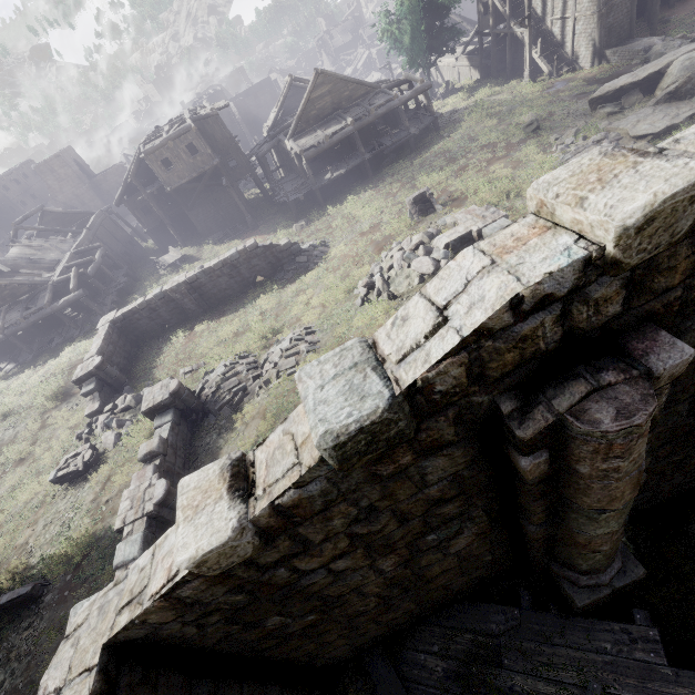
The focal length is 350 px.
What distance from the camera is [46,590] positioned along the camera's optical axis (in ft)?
36.3

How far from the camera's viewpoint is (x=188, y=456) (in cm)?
1326

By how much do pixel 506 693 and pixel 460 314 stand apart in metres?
5.77

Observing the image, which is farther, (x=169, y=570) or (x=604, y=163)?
(x=169, y=570)

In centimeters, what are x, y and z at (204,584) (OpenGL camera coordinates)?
(-123, -205, -306)

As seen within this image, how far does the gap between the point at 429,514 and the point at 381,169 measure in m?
31.5

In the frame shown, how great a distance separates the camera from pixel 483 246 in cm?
251

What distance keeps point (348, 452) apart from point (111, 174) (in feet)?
219

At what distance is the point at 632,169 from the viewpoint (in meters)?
2.13

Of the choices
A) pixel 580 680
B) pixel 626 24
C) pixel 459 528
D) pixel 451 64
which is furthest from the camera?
pixel 451 64

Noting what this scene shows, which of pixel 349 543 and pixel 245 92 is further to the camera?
pixel 245 92

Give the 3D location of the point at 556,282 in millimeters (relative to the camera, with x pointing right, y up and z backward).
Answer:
(1273, 397, -2157)

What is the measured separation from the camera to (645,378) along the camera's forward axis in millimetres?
2513

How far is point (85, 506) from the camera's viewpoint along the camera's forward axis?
13.3 metres

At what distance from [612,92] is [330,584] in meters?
28.5

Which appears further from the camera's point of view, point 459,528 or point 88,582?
point 88,582

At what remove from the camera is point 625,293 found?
94.9 inches

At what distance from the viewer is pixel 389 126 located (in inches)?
1193

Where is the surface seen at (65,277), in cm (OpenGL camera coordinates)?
(-2178, 540, -2741)

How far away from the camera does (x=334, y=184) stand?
3096 centimetres

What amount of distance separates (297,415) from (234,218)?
1431 inches

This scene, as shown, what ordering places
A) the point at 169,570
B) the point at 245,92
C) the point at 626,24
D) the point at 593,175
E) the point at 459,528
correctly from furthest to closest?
the point at 245,92 → the point at 626,24 → the point at 459,528 → the point at 169,570 → the point at 593,175

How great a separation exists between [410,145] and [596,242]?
3205cm
